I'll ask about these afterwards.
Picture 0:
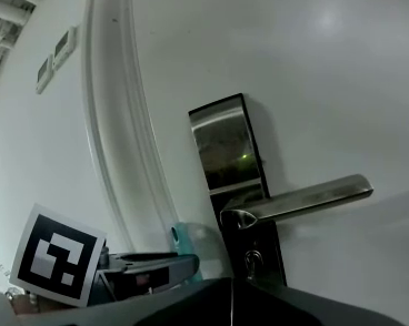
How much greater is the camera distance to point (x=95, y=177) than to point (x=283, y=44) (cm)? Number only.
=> 12.6
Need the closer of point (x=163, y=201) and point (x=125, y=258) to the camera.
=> point (x=125, y=258)
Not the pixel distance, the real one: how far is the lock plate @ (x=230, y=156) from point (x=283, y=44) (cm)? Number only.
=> 15.4
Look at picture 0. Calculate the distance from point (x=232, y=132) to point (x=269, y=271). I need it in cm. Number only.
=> 18.2
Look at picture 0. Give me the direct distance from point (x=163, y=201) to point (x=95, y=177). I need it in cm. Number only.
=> 16.1
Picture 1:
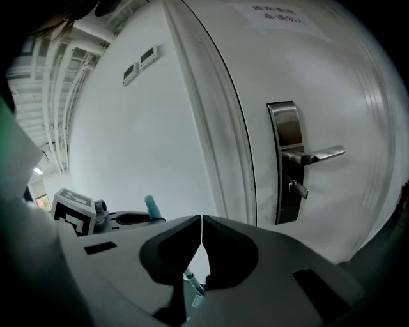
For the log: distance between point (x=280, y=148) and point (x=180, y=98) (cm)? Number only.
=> 27.5
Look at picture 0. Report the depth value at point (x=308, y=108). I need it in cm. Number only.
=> 16.4
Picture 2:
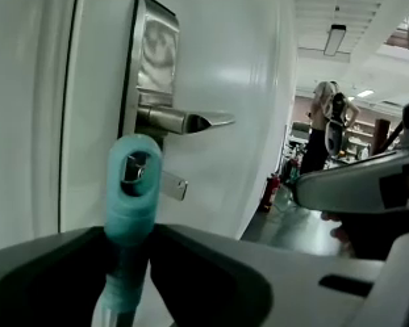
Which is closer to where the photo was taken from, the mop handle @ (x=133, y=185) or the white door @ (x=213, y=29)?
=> mop handle
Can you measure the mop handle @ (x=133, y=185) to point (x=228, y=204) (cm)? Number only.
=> 69.2
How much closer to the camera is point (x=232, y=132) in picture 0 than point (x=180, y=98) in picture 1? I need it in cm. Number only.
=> 3.3
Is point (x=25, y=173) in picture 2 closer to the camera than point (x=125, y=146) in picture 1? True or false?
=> true
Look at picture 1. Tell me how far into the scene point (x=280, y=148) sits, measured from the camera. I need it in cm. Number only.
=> 18.2
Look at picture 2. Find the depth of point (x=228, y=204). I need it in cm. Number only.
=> 75.5
